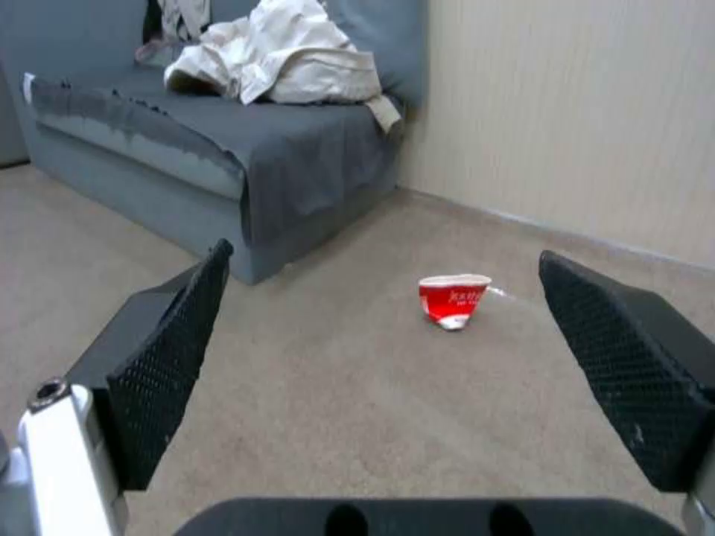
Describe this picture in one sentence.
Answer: A gripper's two black jaws are open above a beige floor where a small red and white item lies, with a grey-blue sofa holding crumpled fabric behind it.
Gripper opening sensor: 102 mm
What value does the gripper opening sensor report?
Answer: The gripper opening sensor reports 102 mm.
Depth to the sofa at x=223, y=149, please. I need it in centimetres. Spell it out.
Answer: Seventy-seven centimetres.
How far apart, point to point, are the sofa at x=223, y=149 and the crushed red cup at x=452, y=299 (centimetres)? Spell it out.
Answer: Fifty-four centimetres.
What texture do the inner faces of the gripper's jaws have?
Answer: They have a bumpy, grid-like texture.
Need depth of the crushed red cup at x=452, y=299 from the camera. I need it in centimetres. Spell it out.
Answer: Seventy-eight centimetres.
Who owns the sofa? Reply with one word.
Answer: Unknown
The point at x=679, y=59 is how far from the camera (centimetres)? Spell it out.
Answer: Ninety-three centimetres.
